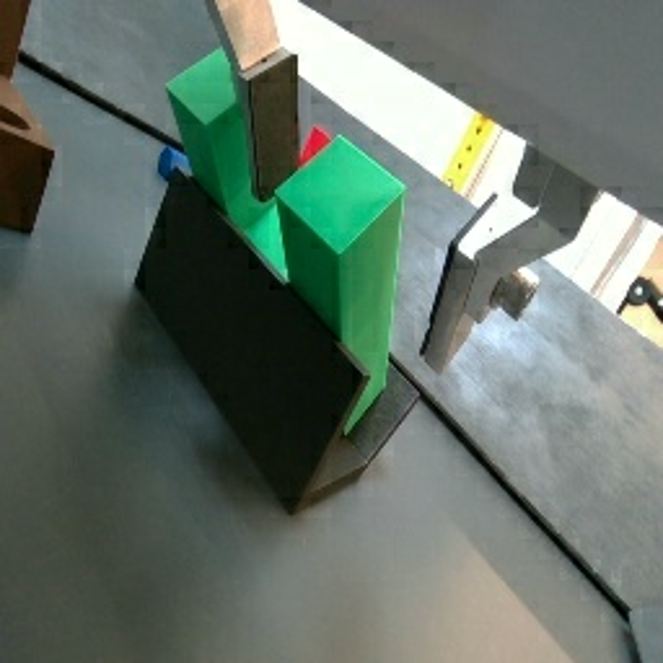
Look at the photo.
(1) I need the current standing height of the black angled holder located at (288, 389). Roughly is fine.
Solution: 2 inches
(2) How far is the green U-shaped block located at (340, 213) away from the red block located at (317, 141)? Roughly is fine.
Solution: 9 inches
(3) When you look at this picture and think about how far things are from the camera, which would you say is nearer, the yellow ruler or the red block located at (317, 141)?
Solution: The red block
